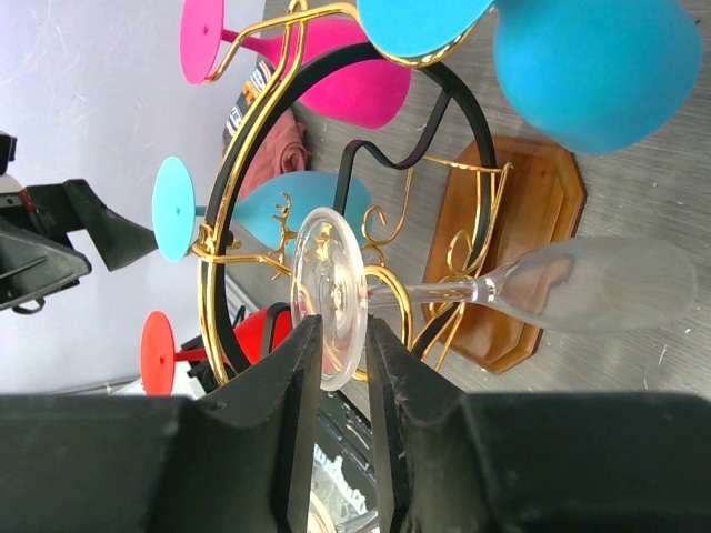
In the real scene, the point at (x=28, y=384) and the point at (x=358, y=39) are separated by 897 mm, point to point.
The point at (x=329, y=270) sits 163 mm from the camera.
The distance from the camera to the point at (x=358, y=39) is 336 mm.
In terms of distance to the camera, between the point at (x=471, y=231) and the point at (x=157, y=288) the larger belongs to the point at (x=157, y=288).
